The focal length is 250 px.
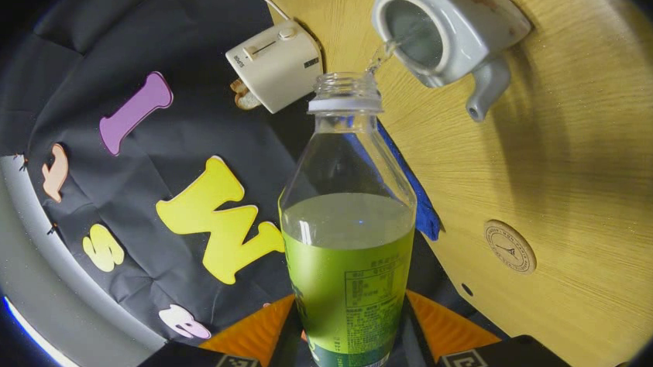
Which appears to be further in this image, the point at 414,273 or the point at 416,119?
the point at 414,273

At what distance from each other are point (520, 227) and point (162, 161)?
0.81 metres

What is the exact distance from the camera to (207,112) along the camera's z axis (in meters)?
0.59

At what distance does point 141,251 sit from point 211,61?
2.414 feet

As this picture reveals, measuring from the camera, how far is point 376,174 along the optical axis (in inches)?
3.70

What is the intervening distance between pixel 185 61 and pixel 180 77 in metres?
0.06

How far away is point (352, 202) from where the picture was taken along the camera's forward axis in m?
0.09

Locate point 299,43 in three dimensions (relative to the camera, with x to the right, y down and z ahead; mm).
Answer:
(-51, -271, 359)

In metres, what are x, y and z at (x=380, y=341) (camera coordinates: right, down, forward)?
(0.027, 0.095, 0.104)

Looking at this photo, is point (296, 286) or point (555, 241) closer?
point (296, 286)

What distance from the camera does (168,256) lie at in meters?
0.66

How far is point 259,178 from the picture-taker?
605 millimetres

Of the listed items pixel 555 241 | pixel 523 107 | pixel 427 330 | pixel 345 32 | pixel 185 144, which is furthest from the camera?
pixel 185 144

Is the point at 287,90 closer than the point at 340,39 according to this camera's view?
No

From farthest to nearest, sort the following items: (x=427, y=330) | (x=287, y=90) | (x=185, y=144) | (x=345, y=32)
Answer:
(x=185, y=144)
(x=287, y=90)
(x=345, y=32)
(x=427, y=330)

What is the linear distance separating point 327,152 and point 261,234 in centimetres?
58.4

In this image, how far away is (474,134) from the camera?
0.20m

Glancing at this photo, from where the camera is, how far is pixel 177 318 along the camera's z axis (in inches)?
28.13

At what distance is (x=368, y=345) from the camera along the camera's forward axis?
0.10m

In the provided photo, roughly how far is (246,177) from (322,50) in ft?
1.26

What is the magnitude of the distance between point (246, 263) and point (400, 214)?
2.141 feet

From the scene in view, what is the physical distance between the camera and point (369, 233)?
3.41 inches

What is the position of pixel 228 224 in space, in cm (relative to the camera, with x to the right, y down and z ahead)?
(-26.5, 12.1, 62.3)
